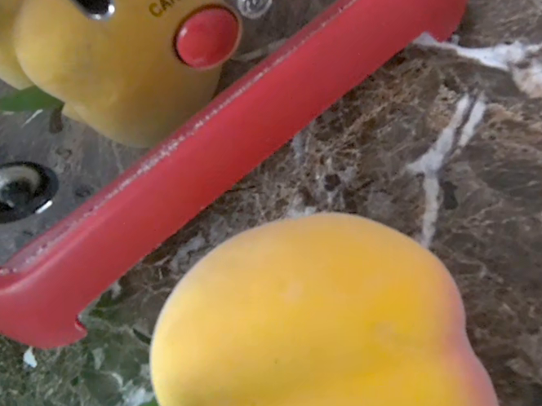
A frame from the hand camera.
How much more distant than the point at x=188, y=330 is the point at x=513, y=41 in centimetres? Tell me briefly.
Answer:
My estimate is 4.9 centimetres.
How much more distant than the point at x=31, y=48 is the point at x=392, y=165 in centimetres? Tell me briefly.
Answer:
My estimate is 6.2 centimetres.
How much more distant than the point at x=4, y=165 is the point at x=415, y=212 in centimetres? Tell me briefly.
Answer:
My estimate is 3.7 centimetres.
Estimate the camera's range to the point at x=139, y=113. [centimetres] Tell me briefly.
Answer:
I'd say 13.9 centimetres.
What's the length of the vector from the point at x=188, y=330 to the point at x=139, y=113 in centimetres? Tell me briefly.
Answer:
Roughly 5.2 centimetres.
